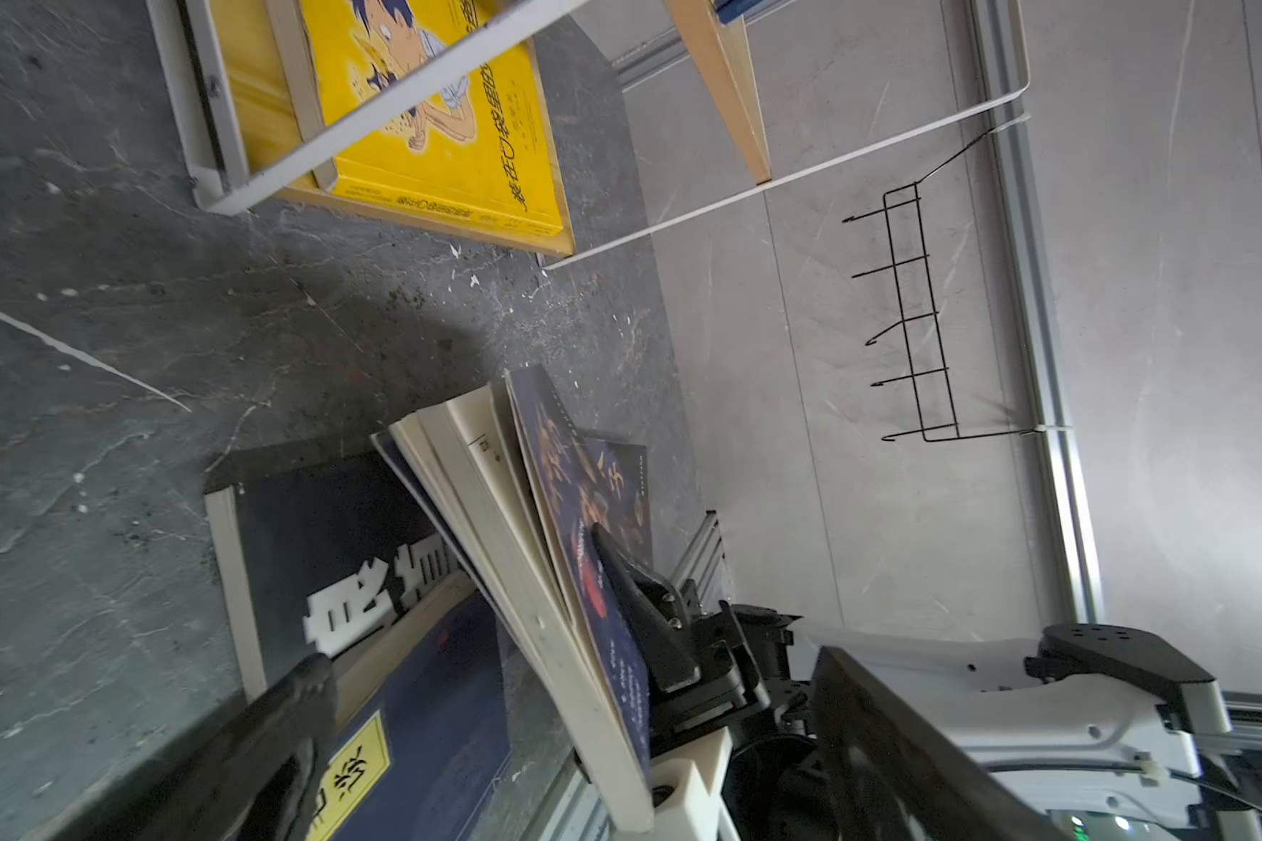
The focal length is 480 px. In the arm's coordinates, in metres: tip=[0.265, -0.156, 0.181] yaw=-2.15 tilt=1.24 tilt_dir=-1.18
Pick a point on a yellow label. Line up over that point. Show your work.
Yellow label: pixel (359, 766)
Spot straight below the gripper: (181, 668)
Offset right in the image ≈ 0.063 m
Offset up in the image ≈ -0.035 m
Image right, in the arm's axes = (cos(yaw), sin(yaw)) = (cos(-2.15), sin(-2.15)) = (-0.547, -0.837)
Image up, in the arm's axes = (-sin(yaw), cos(yaw)) = (0.837, -0.547)
Move = offset right × image right + offset up × image up = 0.063 × (-0.547, -0.837) + (-0.035) × (0.837, -0.547) = (-0.064, -0.034) m
New position = tip + move = (0.265, -0.156) + (-0.064, -0.034) = (0.201, -0.190) m
Distance to move = √((-0.064)² + (-0.034)²) = 0.072 m
Lined up to begin with (within 0.02 m)? 0.072 ≥ 0.02, so no
